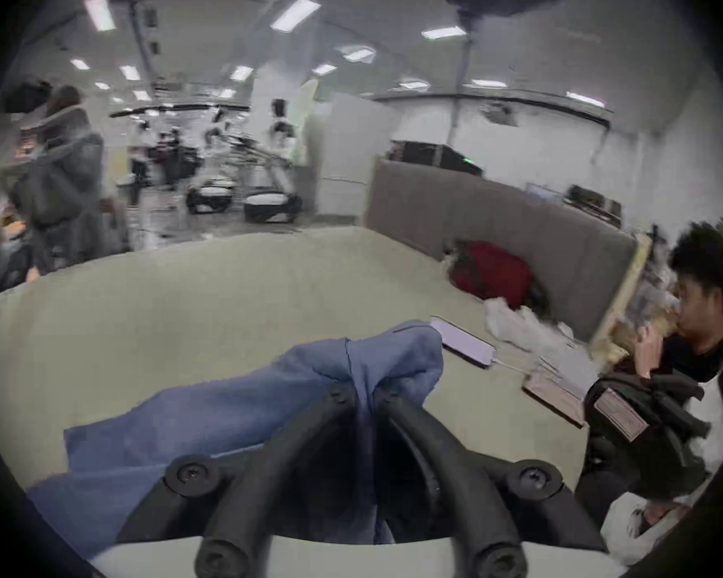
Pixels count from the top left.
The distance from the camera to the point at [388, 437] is 81 millimeters.
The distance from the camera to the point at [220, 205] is 2824 millimeters.
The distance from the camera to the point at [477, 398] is 329 millimeters.
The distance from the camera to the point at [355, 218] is 3388 millimeters.
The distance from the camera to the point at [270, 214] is 2529 millimeters.
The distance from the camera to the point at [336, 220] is 3132 millimeters.
